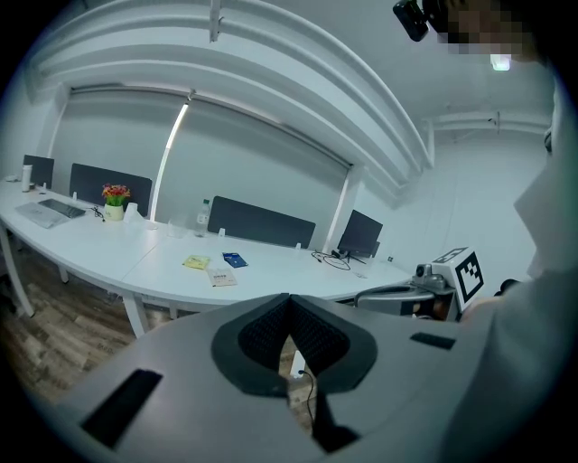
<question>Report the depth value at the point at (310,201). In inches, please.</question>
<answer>53.7 inches</answer>
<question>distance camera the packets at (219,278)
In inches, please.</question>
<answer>17.0 inches</answer>
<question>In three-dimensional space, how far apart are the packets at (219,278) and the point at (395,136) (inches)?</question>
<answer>63.8 inches</answer>
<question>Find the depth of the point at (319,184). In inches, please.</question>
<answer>53.5 inches</answer>
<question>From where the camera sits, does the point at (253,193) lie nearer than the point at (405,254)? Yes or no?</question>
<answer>yes</answer>
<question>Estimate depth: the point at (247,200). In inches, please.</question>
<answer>44.1 inches</answer>
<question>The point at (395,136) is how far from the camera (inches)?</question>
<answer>35.1 inches</answer>
